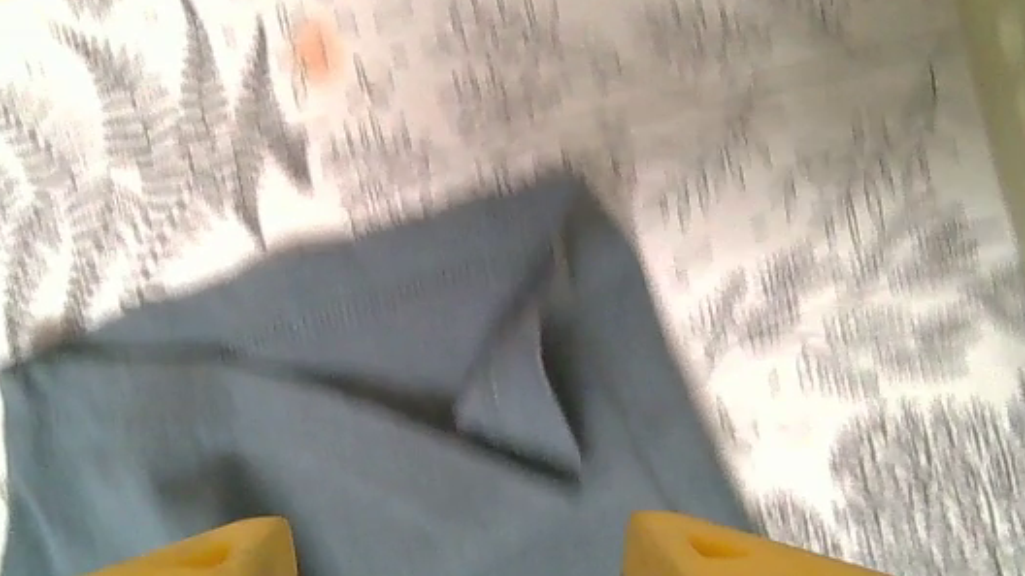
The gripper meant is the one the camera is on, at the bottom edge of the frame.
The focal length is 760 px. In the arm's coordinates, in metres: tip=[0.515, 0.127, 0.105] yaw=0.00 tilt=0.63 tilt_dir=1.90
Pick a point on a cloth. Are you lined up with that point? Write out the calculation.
Cloth: pixel (451, 392)
Where the gripper would land, going straight down: (542, 465)
Gap right in the picture ≈ -0.021 m
Gap up in the picture ≈ 0.017 m
Picture right, in the arm's axes = (cos(yaw), sin(yaw)) = (cos(0.00), sin(0.00)) = (1.000, 0.000)
Picture up, in the arm's axes = (-sin(yaw), cos(yaw)) = (0.000, 1.000)
Move = gap right * picture right + gap up * picture up = -0.021 * (1.000, 0.000) + 0.017 * (0.000, 1.000) = (-0.021, 0.017) m
Goal = tip + move = (0.515, 0.127) + (-0.021, 0.017) = (0.494, 0.144) m
Distance to move = sqrt((-0.021)^2 + 0.017^2) = 0.027 m
Lined up (within 0.02 m)? 0.027 >= 0.02, so no
